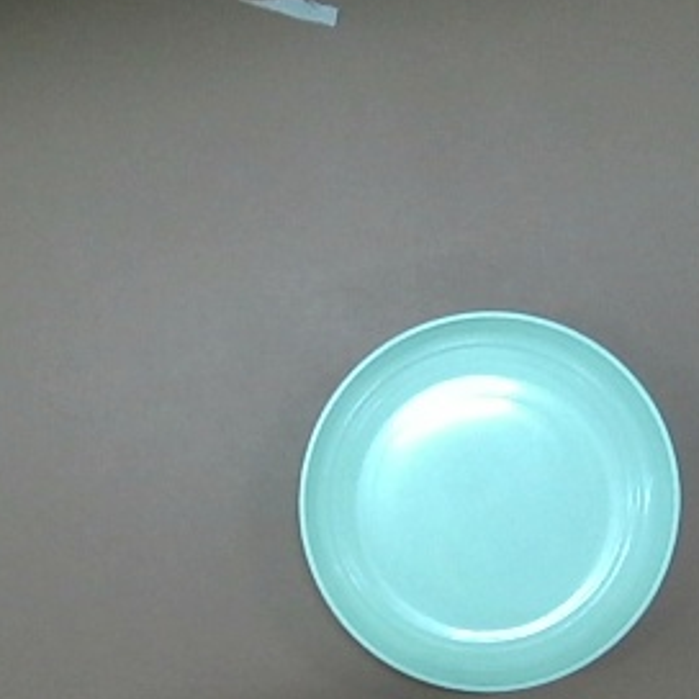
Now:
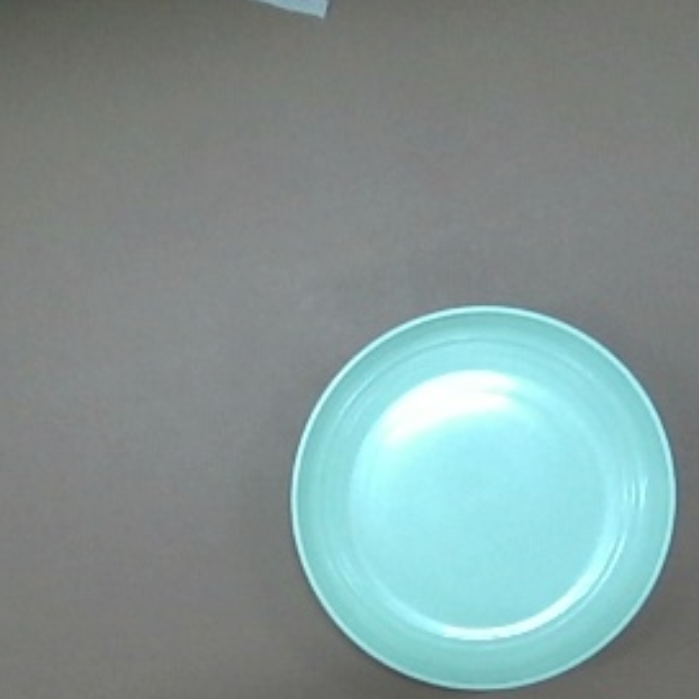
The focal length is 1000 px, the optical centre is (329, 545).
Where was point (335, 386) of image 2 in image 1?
[343, 390]
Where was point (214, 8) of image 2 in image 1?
[225, 17]
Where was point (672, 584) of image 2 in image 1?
[676, 588]
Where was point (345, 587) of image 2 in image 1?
[352, 589]
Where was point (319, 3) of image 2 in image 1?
[329, 12]
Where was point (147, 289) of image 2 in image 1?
[158, 293]
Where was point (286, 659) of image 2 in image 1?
[293, 660]
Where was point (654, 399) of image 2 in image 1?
[658, 405]
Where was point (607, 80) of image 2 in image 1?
[614, 90]
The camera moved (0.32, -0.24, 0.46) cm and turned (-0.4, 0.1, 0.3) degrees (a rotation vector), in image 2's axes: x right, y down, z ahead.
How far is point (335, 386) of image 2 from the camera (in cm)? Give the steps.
Same point in image 1: (343, 390)
Lens distortion: small
Corrected for the turn = (343, 390) rotated by (0.4, -0.1, -0.3) degrees = (340, 383)
Shift in x = 340 − 335 = 5 px, too small to triangulate
Depth ≈ 50.7 cm
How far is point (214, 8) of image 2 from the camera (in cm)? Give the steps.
Same point in image 1: (225, 17)
Lens distortion: small
Corrected for the turn = (225, 17) rotated by (0.4, -0.1, -0.3) degrees = (220, 8)
Shift in x = 220 − 214 = 6 px, too small to triangulate
Depth ≈ 52.2 cm
